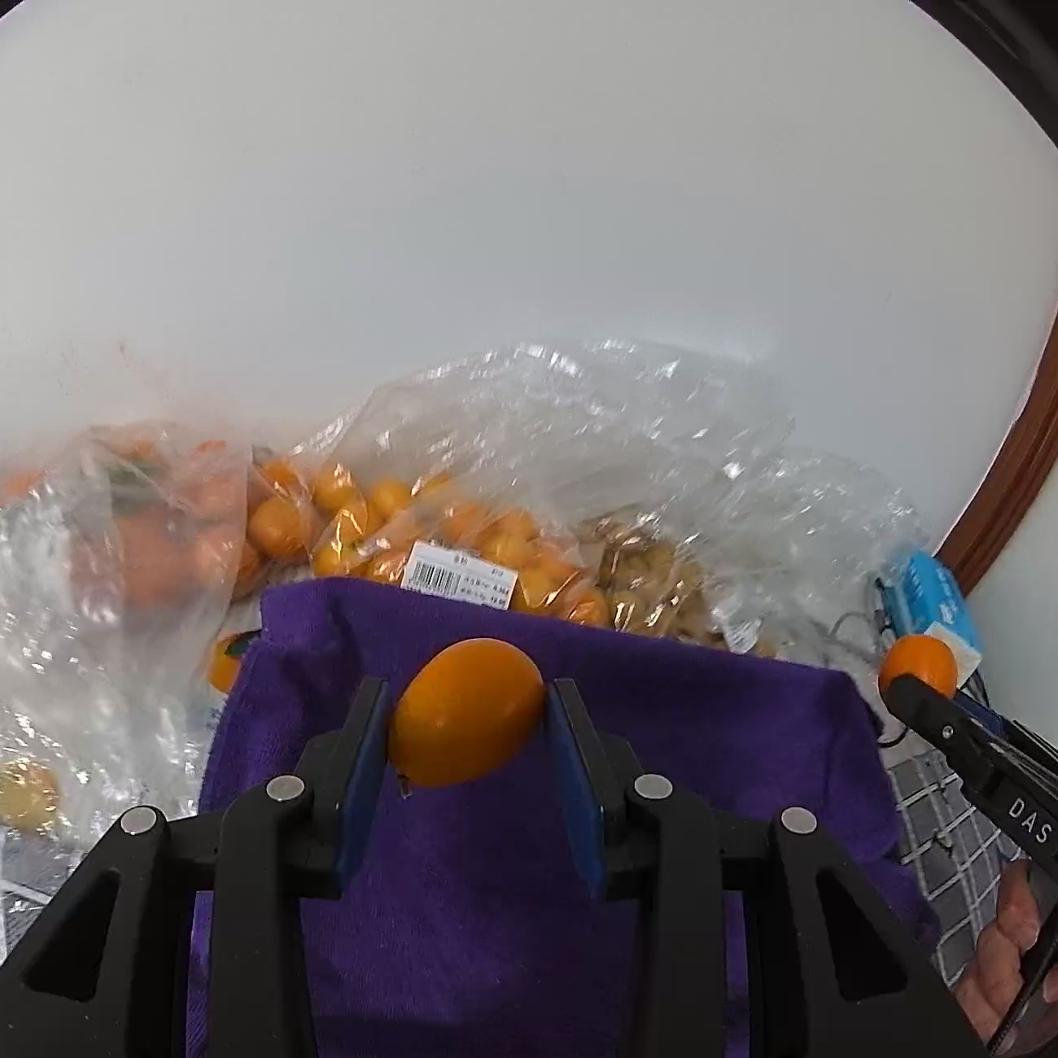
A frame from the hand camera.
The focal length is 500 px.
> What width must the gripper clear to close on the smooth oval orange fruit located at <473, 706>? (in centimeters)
4.1 cm
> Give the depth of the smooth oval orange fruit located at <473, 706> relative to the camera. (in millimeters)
108 mm
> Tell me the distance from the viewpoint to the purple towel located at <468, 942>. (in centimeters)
15.3 cm
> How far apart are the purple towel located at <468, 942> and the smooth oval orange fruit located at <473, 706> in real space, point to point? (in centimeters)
12.3 cm
